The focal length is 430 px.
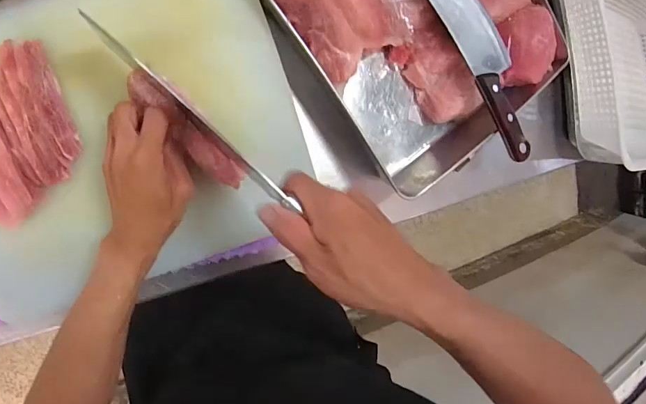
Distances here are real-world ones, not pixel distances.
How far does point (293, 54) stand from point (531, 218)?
1724 mm

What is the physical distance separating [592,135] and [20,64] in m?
0.855

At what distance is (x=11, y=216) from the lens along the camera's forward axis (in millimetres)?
342

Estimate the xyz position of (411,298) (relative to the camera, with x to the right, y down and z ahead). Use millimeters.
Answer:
(62, 63, 283)

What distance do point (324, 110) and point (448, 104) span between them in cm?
15.8

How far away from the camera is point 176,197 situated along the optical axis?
1.184ft

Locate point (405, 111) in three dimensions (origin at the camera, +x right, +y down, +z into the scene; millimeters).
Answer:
(109, -116, 535)

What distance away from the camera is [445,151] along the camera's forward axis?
1.819 feet

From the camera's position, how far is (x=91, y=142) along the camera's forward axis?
380 mm

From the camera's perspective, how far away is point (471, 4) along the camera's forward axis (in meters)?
0.489

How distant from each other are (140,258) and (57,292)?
13.1cm

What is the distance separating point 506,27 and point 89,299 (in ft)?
2.011

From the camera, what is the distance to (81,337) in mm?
312

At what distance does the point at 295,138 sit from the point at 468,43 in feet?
0.834

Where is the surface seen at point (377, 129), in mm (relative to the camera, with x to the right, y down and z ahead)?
(69, -89, 521)

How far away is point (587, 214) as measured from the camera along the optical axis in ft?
6.444

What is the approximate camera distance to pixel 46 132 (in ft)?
1.131

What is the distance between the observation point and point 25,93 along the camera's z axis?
32.9 centimetres
